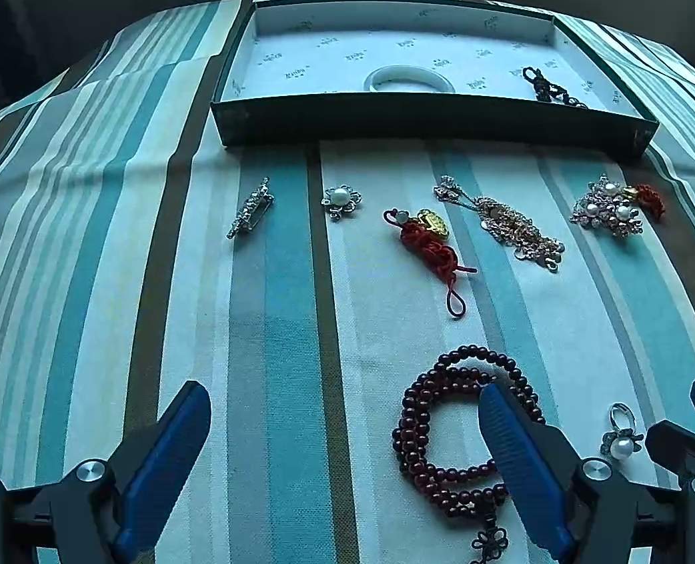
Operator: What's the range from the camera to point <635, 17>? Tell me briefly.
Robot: Looks like 70.3 cm.
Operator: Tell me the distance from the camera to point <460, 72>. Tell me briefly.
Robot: 32.0 cm.
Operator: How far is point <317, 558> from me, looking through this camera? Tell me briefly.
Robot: 13.2 cm or so.
